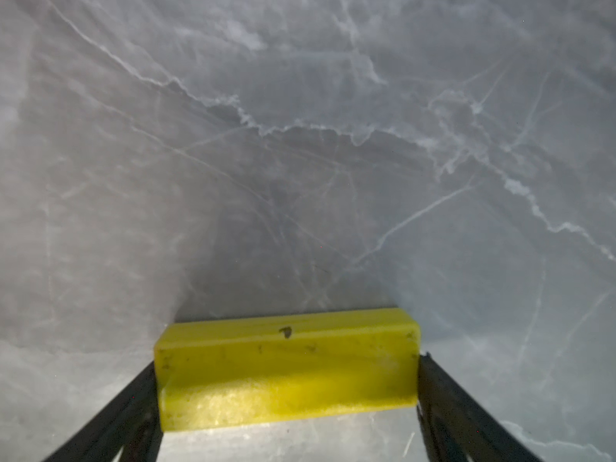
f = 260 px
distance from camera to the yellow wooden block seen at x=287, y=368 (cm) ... 8.5
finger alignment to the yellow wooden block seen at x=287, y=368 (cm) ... 0.3 left; 1.1 up
